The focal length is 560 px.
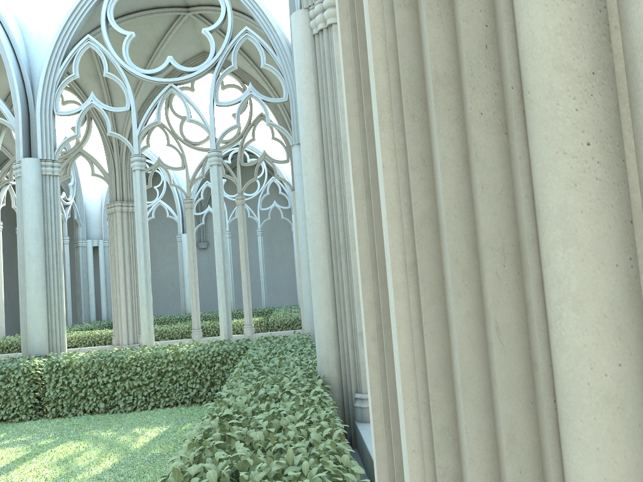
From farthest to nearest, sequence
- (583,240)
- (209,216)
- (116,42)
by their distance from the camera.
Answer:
(209,216) → (116,42) → (583,240)

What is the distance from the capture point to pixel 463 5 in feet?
2.76

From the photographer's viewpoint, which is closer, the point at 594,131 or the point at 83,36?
the point at 594,131

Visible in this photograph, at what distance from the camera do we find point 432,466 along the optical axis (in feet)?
2.86

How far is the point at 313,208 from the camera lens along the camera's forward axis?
4706mm

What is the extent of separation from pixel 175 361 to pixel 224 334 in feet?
3.89

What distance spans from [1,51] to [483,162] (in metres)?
10.6

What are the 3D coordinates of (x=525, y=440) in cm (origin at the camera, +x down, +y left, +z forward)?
(28, -29, 79)

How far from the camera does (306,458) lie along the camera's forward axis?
2471 millimetres

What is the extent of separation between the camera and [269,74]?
13.4 metres

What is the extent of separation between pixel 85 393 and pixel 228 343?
224 centimetres

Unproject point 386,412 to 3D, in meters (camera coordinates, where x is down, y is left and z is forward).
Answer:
(0.39, -0.15, 1.28)

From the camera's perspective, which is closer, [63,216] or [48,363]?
[48,363]

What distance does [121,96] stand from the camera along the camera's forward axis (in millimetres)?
13391

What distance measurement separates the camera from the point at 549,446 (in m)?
0.76

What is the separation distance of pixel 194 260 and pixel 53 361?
19.8ft

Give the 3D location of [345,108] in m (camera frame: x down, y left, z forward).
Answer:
(-0.33, -0.06, 1.37)

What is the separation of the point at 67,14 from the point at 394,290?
1021 centimetres

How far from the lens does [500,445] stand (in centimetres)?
81

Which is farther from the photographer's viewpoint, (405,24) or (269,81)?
(269,81)

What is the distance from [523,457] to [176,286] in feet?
86.8

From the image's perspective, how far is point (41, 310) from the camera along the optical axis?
8807 mm

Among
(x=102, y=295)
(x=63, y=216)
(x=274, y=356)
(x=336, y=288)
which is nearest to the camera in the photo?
(x=336, y=288)
